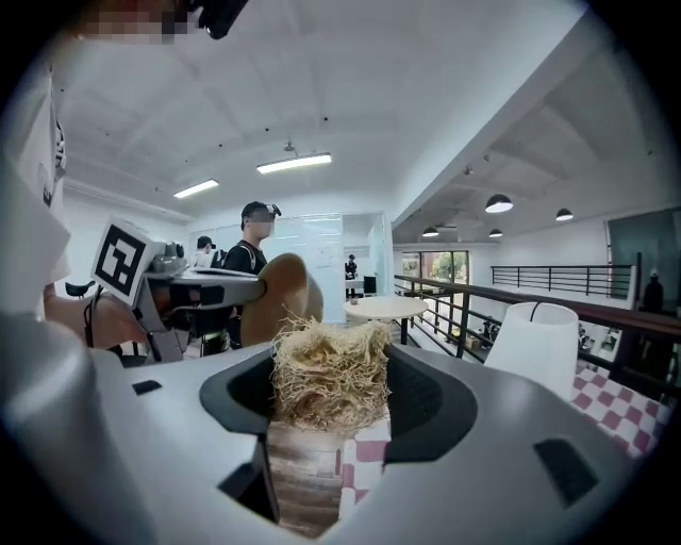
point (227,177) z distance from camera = 3.2 meters
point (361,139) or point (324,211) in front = point (361,139)
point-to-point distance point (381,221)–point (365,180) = 1.0 meters
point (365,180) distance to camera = 3.3 meters
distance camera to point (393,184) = 3.1 meters
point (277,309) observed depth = 0.2 meters
